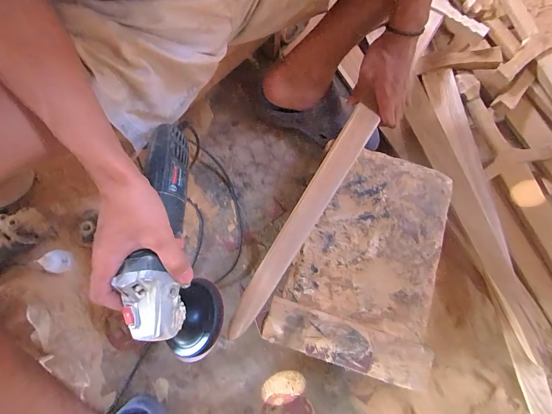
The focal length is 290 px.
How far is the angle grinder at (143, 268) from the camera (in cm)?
35.0
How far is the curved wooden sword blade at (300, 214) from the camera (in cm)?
42.0
